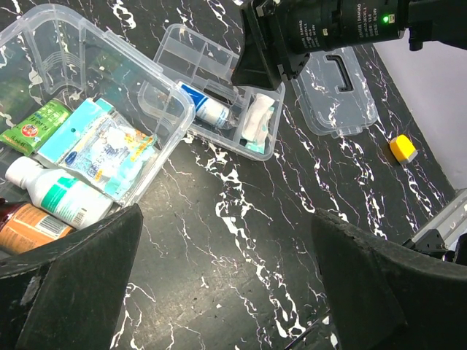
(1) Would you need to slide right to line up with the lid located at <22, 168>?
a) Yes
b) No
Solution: b
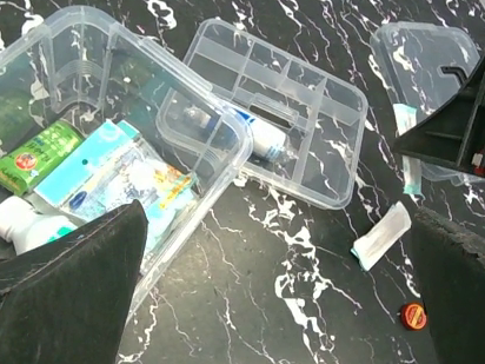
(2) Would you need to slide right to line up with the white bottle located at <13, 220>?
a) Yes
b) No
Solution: b
